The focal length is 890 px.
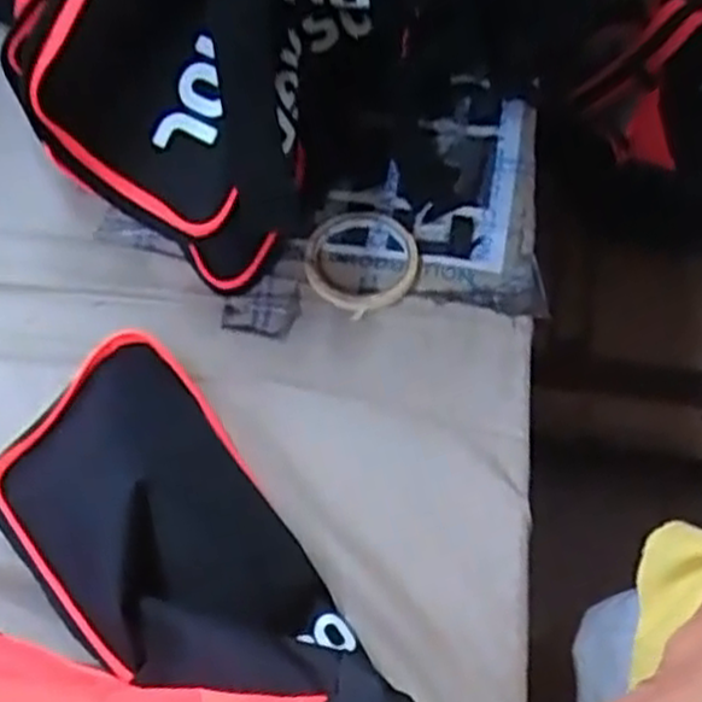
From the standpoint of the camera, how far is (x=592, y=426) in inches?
52.99

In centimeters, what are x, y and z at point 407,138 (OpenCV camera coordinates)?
(5.0, -18.1, 82.7)

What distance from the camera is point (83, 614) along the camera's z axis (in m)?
0.499

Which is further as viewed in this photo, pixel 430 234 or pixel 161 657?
pixel 430 234

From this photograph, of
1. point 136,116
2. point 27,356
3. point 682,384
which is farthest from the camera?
point 682,384

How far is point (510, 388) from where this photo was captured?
27.32 inches

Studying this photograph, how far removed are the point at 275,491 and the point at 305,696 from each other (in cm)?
22.1

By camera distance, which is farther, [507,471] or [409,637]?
[507,471]

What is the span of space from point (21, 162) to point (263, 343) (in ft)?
0.878

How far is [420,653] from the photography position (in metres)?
0.585

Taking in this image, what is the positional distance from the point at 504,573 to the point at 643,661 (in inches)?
4.43

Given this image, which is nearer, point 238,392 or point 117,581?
point 117,581

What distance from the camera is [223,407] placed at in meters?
0.676

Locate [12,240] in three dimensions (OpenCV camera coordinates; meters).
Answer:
(-0.275, -0.085, 0.764)

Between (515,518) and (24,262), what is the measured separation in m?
0.442

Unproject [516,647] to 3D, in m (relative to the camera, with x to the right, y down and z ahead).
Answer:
(0.114, 0.203, 0.584)

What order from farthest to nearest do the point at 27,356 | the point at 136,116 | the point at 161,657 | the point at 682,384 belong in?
the point at 682,384
the point at 27,356
the point at 136,116
the point at 161,657

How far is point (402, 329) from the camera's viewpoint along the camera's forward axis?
2.363 ft

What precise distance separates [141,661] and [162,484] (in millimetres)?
120

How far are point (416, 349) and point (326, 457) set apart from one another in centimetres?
11.6

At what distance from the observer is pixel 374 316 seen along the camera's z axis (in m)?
0.727

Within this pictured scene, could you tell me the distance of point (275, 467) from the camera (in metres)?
0.654

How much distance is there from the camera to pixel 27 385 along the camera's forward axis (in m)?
0.691
